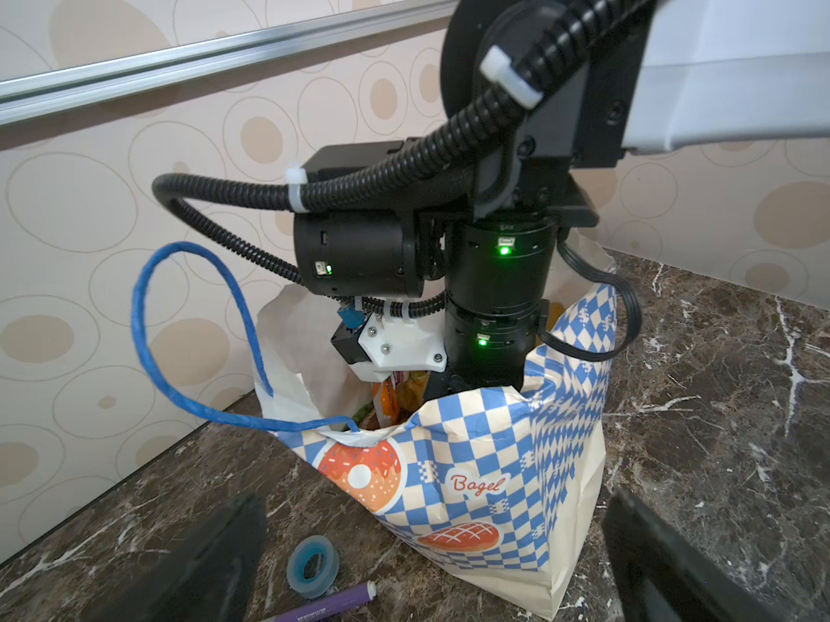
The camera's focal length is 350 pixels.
[request] Farther one, the bag or the tape roll?
[reply] the tape roll
[request] the tape roll, width
[reply] around 5.4 cm
[request] how far the tape roll near (313,562) from the purple pen near (355,597)
[reply] around 6.8 cm
